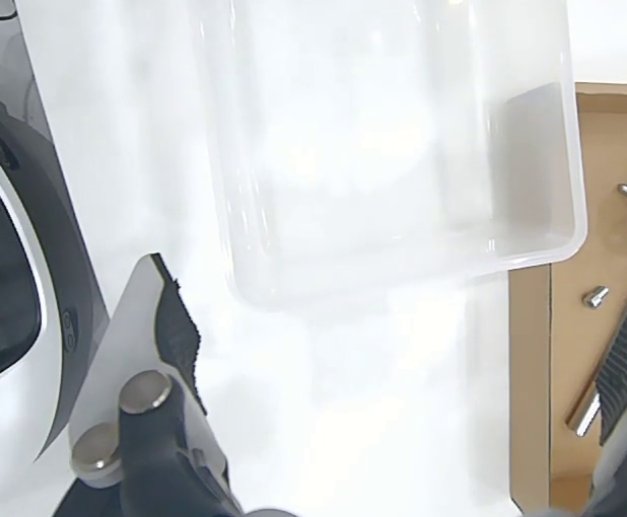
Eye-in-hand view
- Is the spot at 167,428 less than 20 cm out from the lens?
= Yes
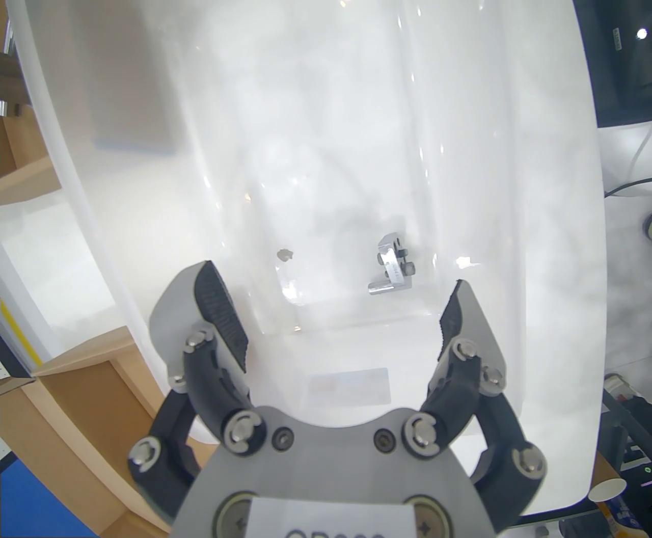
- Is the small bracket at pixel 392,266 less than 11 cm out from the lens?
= No
